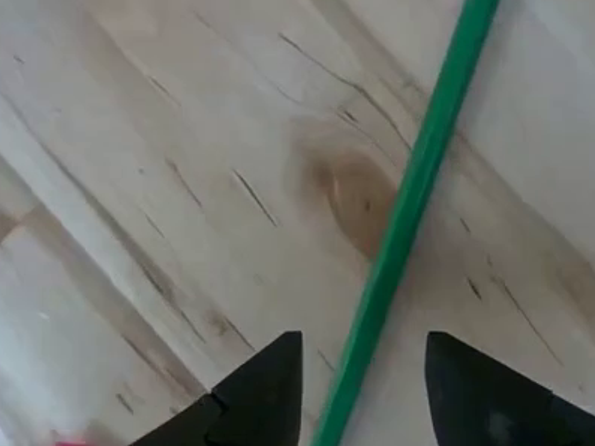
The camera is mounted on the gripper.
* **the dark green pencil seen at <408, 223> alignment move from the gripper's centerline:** 1.0 cm right, then 2.5 cm up
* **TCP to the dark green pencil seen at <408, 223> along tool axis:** 2.2 cm
